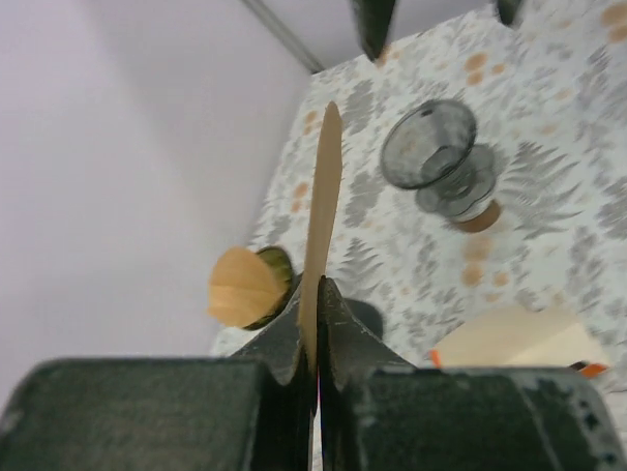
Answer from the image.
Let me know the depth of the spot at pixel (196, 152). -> 33.4 in
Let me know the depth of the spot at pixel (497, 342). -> 17.1 in
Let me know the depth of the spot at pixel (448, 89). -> 28.1 in
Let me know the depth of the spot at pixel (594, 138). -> 19.8 in
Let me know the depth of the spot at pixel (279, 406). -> 1.8 in
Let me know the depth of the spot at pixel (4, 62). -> 24.5 in
